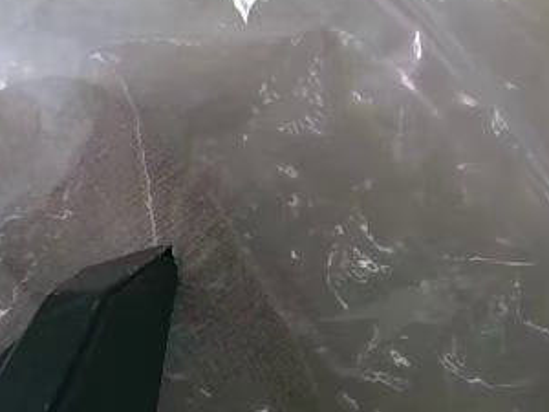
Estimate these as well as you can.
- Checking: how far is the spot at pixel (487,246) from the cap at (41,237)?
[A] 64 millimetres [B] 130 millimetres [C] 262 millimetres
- [A] 64 millimetres
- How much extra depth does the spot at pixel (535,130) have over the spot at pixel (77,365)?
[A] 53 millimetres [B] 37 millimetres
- [B] 37 millimetres
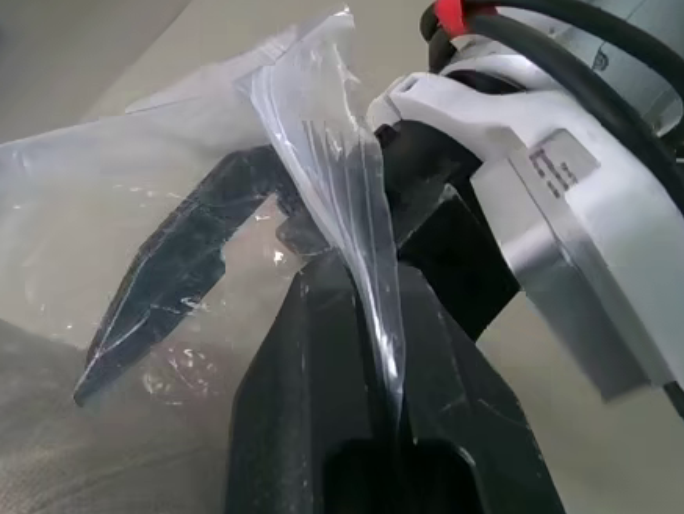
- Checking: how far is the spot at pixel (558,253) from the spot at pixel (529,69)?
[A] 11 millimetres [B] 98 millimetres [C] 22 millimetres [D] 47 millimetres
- [D] 47 millimetres
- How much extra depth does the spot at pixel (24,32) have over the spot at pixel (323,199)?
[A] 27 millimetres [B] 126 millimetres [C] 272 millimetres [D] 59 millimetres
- [C] 272 millimetres
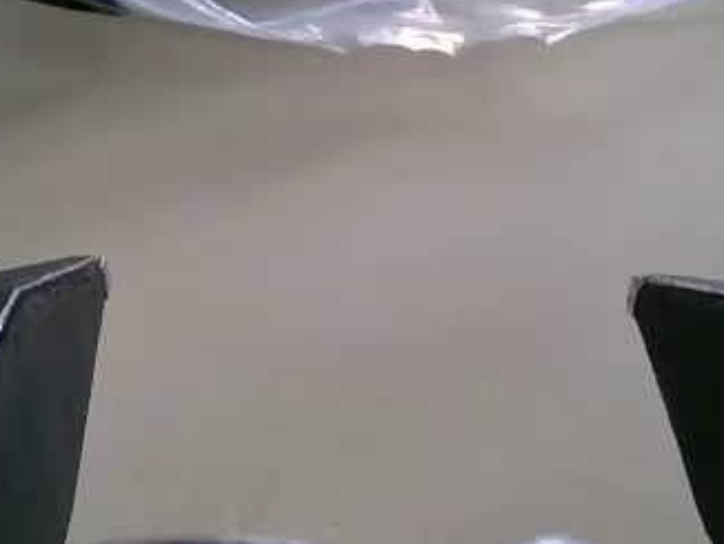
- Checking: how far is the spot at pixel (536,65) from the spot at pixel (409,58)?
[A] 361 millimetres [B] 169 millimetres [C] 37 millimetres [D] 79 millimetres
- [C] 37 millimetres
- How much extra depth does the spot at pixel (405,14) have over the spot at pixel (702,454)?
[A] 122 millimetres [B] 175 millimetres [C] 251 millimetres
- [B] 175 millimetres
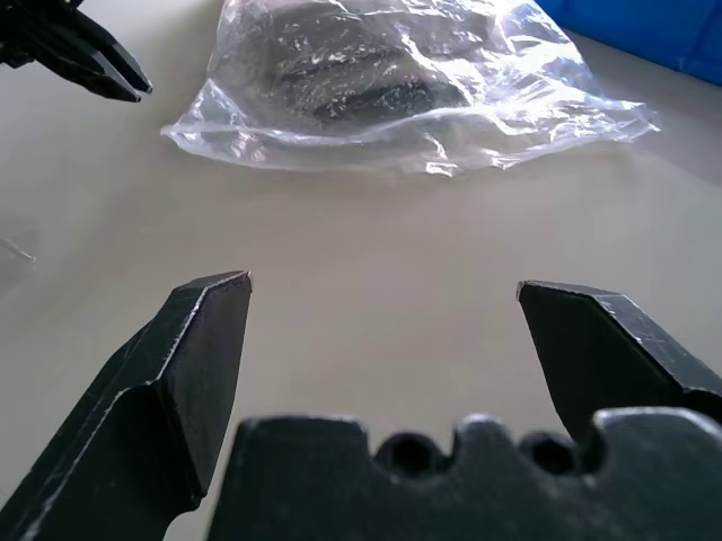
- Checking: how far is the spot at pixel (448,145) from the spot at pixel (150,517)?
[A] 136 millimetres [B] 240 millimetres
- [B] 240 millimetres
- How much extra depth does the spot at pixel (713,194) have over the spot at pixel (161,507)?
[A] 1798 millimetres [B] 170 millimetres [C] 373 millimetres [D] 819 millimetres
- [B] 170 millimetres
